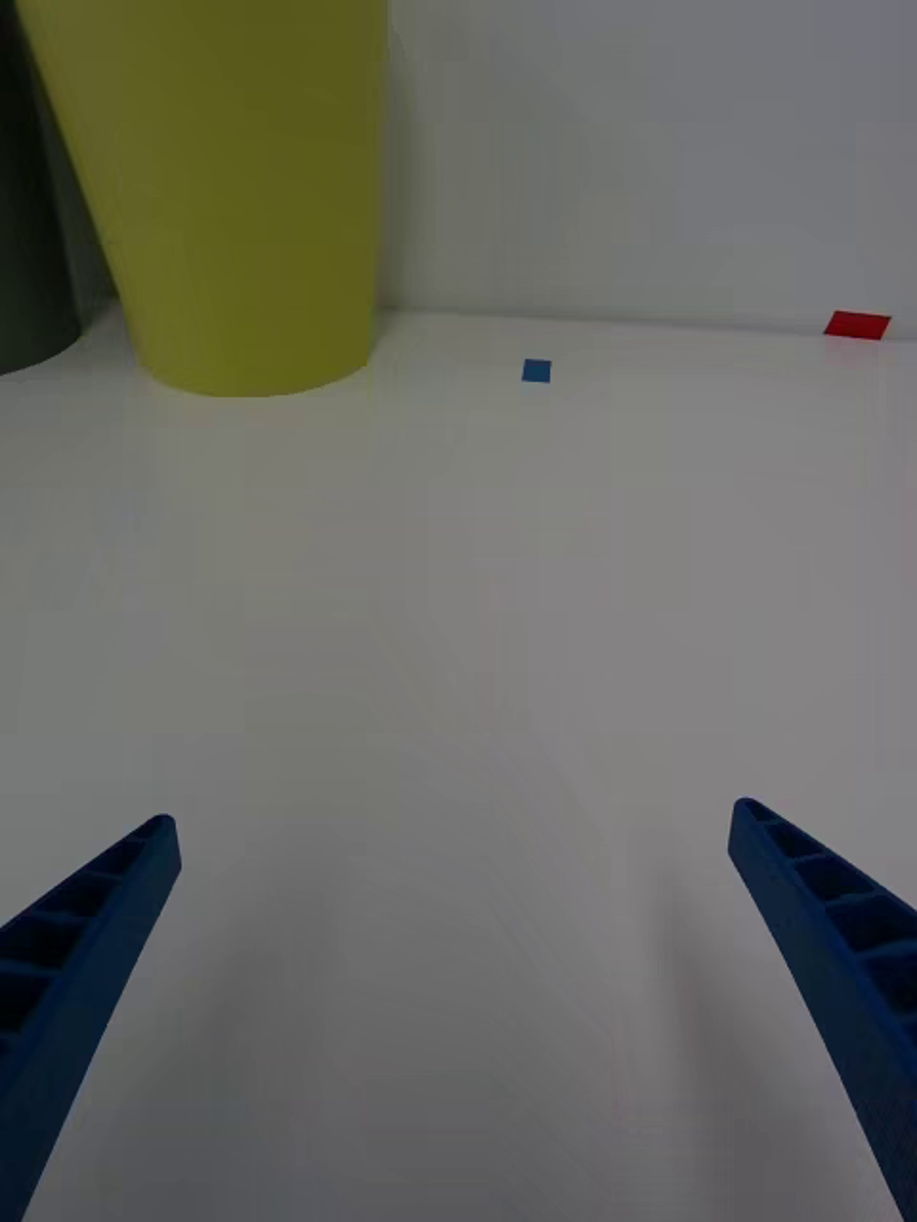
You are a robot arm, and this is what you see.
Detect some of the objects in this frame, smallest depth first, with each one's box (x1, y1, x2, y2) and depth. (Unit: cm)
1. yellow bucket: [17, 0, 388, 395], 37.2 cm
2. blue square sticker: [522, 359, 552, 384], 51.2 cm
3. red square sticker: [825, 311, 892, 340], 57.9 cm

